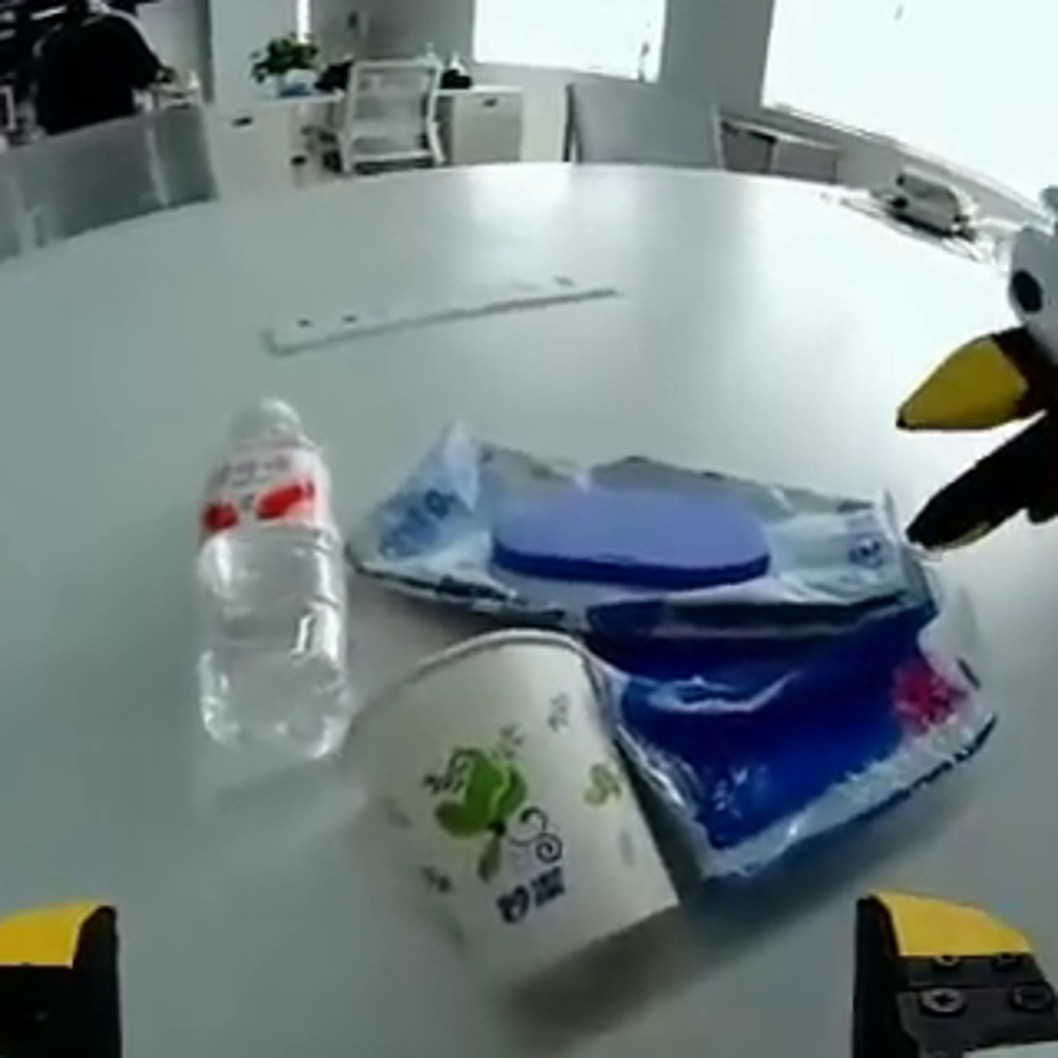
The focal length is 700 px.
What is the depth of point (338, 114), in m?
2.62
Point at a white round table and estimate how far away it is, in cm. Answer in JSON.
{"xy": [71, 481], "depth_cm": 33.9}
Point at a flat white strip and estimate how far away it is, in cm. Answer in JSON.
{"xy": [418, 315], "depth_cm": 49.5}
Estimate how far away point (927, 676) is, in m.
0.21
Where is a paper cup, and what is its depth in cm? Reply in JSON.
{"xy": [500, 828], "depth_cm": 15.8}
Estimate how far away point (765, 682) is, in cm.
20.3
